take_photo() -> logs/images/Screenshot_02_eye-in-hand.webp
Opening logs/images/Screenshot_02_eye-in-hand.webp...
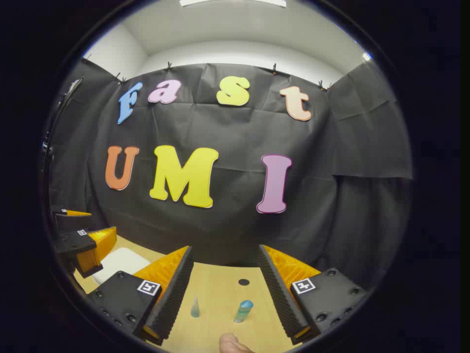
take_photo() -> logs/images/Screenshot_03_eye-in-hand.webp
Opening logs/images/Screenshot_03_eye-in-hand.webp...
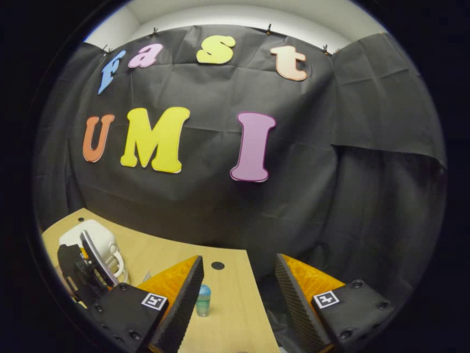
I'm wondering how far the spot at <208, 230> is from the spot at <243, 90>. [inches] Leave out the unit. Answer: 29.0
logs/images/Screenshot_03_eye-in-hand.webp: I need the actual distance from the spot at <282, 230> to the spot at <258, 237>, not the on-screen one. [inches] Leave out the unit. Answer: 5.0
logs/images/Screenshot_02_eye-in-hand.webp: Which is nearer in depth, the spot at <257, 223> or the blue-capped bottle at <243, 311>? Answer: blue-capped bottle at <243, 311>
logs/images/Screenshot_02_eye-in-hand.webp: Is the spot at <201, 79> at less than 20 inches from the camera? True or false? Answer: false
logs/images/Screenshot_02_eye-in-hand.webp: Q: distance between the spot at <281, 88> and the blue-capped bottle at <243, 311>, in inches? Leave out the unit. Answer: 49.6
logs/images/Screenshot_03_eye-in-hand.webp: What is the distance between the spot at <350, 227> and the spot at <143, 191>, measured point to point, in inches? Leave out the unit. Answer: 38.2
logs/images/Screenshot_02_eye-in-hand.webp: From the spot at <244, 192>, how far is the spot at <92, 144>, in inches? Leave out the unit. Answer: 45.7
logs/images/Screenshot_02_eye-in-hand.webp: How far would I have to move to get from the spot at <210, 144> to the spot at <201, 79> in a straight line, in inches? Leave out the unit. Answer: 18.9
